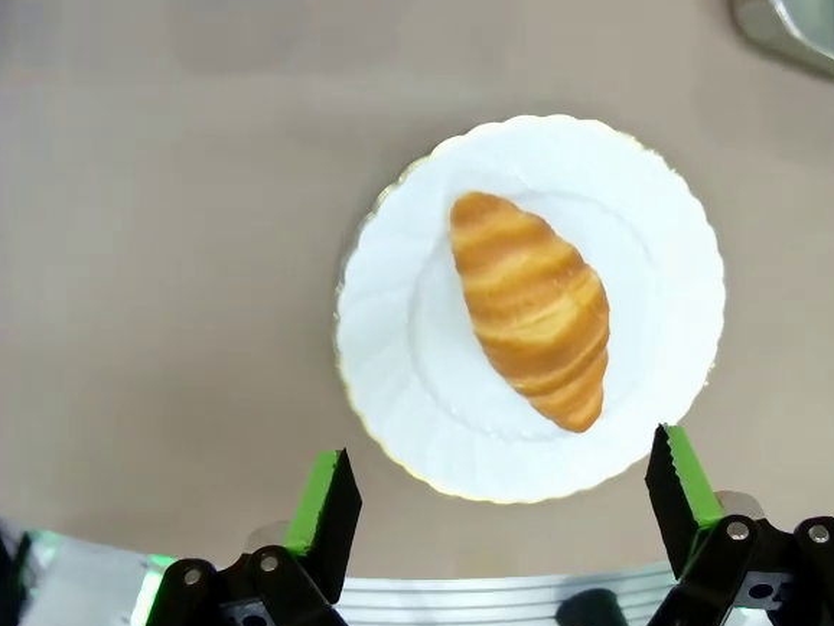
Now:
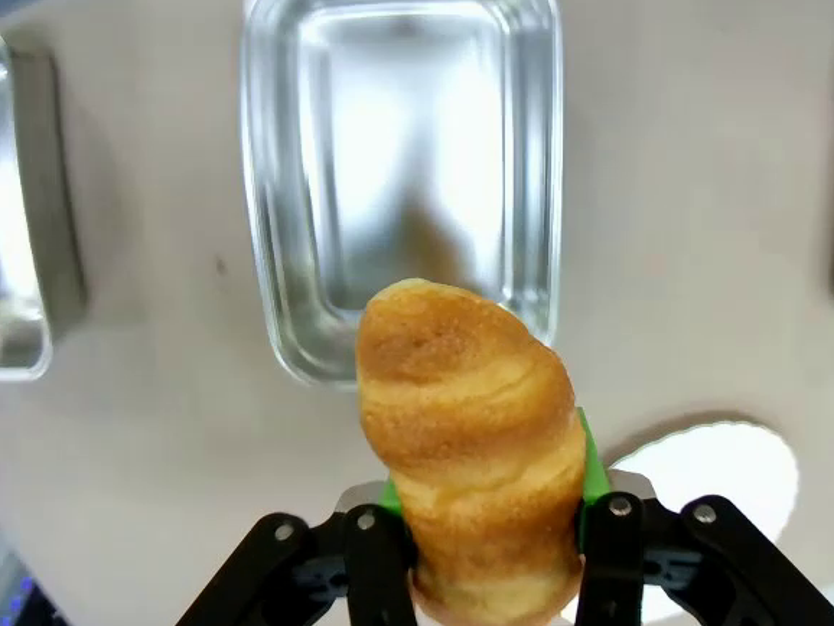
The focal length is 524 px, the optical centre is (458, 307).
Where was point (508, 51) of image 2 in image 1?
out of view
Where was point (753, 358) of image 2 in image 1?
[639, 67]
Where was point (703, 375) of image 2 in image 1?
[570, 67]
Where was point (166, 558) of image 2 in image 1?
out of view
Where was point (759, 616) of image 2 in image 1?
on the gripper
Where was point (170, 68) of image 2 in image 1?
out of view
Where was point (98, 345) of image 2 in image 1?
out of view
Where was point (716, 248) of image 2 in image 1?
out of view
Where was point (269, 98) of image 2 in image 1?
out of view
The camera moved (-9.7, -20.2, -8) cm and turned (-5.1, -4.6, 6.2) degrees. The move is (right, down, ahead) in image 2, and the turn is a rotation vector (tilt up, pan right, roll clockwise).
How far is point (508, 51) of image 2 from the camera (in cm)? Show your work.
Same point in image 1: out of view, so can't triangulate
Estimated depth ≈ 23.4 cm
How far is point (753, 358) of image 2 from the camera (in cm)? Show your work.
Same point in image 1: (639, 67)
Lens distortion: too large to triangulate
Estimated depth ≈ 31.7 cm
